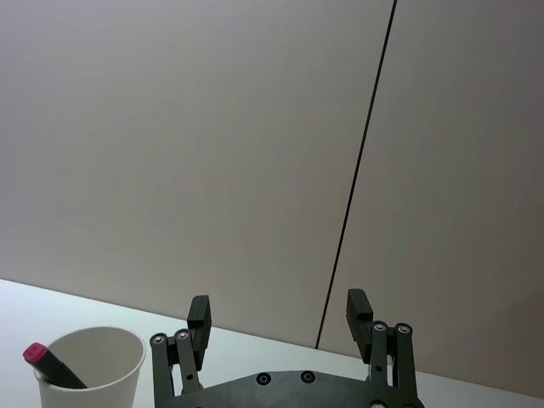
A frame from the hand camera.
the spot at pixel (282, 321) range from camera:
55 centimeters
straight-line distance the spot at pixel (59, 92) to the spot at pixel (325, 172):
42 centimeters
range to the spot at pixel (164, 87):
49 centimeters
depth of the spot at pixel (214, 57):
47 centimeters
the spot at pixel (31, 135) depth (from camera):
52 centimeters
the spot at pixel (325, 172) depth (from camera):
49 centimeters
